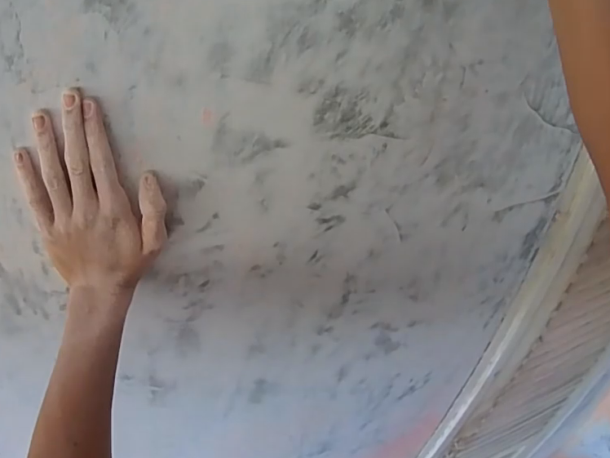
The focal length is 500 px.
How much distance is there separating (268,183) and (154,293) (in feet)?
0.510

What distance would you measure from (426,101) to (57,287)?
0.382 metres

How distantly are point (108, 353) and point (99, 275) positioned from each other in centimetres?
6.5

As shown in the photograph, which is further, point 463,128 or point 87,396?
point 463,128

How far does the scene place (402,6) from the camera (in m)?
0.376

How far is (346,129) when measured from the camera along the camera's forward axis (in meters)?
0.429

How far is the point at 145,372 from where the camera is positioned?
53.4 centimetres

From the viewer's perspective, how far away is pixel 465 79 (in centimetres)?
44.5

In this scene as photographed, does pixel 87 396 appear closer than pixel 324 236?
Yes

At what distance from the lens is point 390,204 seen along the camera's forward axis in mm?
506

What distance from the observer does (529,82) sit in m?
0.483

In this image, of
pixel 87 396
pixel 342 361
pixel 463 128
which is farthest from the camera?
pixel 342 361

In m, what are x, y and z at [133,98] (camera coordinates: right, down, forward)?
(-0.125, -0.094, 0.342)

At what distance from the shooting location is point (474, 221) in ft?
1.899

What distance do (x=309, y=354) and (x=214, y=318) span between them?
0.156m

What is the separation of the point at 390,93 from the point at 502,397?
0.857 m

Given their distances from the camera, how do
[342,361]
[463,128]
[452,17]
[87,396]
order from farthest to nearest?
[342,361] > [463,128] > [452,17] > [87,396]

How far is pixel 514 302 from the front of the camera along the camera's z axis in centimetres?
75.3

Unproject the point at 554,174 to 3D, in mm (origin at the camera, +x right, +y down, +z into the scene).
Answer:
(329, -60, 598)

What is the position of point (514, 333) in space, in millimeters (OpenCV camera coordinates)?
(363, 189, 807)

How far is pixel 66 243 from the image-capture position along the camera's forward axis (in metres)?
0.367

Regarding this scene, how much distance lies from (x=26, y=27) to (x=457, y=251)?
1.711 feet
